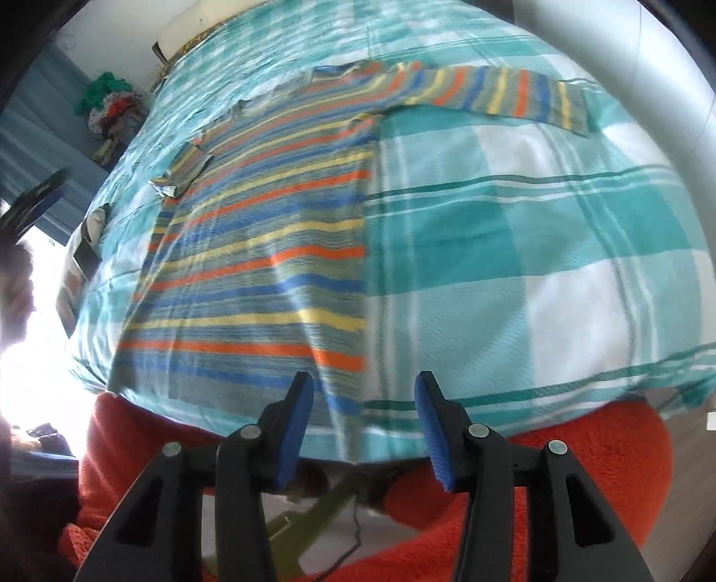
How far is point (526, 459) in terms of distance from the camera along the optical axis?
0.215ft

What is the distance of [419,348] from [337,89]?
384 millimetres

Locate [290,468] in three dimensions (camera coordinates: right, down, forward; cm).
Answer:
(-2.2, 4.9, 7.2)

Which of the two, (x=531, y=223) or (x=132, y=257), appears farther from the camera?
(x=132, y=257)

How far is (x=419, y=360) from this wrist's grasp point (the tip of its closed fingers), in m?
0.055

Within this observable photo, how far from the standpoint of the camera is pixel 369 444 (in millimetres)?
177

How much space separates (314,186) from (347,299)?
0.127m

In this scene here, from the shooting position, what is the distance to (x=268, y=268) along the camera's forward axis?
23.0 centimetres

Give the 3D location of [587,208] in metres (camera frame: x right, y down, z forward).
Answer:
(0.178, -0.079, 0.154)

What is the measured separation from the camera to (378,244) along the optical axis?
0.207m

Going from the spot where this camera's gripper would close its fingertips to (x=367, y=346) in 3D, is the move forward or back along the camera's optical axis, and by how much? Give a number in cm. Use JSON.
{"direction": "forward", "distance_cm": 5.5}

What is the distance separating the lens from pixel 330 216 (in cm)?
22.5

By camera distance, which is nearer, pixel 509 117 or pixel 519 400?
pixel 519 400

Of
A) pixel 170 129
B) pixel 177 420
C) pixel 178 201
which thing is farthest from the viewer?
pixel 170 129

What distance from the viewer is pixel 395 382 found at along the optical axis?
173 millimetres

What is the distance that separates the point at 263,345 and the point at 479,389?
0.160m

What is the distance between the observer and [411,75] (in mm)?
274

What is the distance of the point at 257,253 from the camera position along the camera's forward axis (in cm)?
24.0

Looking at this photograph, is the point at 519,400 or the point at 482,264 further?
the point at 482,264

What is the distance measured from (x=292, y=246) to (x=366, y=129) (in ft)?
0.512

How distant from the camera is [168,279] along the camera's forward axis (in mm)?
281

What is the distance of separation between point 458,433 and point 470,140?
0.254 metres

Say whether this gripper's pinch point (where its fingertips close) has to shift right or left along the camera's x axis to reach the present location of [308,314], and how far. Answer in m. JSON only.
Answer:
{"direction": "left", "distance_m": 0.040}

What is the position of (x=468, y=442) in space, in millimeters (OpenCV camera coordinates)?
(32, 40, 71)

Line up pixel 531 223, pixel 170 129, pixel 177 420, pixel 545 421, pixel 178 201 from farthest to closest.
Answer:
pixel 170 129, pixel 178 201, pixel 177 420, pixel 531 223, pixel 545 421

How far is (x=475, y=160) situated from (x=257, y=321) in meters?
0.235

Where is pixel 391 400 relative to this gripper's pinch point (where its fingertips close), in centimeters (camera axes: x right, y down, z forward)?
(1.7, 2.3, 4.2)
